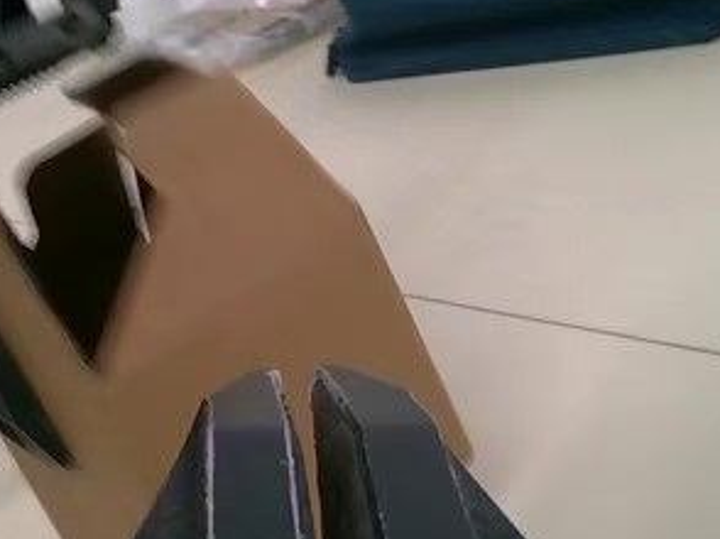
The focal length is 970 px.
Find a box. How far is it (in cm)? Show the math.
Location: (253, 273)
Edges: (18, 357), (364, 220)
Size in the image = sqrt((364 - 18)^2 + (357 - 220)^2) = 372 px
Physical size: about 7.3 cm
Depth = focal length * physical size / size in the image = 970 * 7.3 / 372 = 19.0 cm
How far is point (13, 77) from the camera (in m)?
0.196
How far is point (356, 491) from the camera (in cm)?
7.4
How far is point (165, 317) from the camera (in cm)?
17.9
